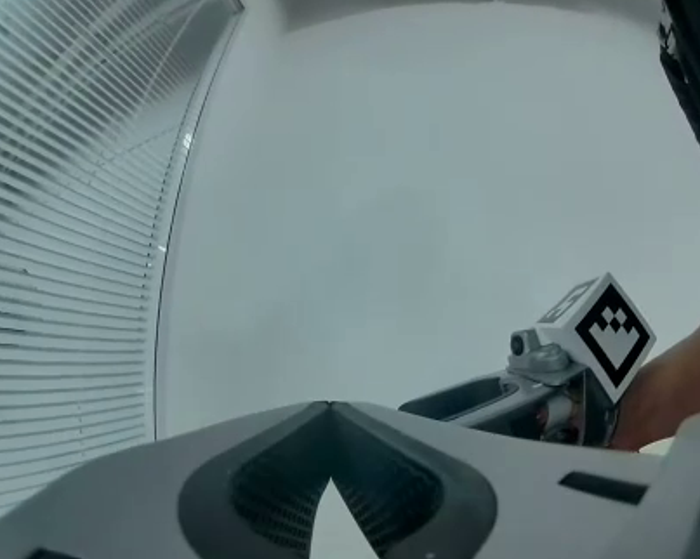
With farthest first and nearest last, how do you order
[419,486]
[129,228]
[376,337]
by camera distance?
[376,337]
[129,228]
[419,486]

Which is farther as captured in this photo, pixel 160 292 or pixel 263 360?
pixel 263 360

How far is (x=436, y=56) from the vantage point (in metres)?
0.813

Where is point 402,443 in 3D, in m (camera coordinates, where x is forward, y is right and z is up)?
(0.070, 0.016, -0.049)

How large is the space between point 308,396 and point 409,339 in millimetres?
322

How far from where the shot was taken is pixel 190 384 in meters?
0.583

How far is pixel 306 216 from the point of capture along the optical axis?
0.789m

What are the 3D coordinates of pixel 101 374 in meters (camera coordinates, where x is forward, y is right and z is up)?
(0.371, -0.476, -0.188)

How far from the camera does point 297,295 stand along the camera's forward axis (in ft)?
2.459

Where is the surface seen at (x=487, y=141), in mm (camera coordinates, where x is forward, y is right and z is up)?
(706, 429, 425)

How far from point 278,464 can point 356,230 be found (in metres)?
0.710

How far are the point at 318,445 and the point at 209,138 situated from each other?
87.6 cm

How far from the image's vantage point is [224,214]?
76.5 cm

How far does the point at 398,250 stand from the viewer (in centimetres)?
71.4

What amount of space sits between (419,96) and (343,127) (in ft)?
0.964

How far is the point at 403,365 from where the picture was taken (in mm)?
663

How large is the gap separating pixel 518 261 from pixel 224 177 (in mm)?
909

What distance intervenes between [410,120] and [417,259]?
478 mm

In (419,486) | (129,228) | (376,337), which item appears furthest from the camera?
(376,337)

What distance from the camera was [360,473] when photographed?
3.25 inches

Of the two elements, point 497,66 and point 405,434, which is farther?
point 497,66

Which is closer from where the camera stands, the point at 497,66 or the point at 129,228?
the point at 129,228

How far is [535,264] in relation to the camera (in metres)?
0.620
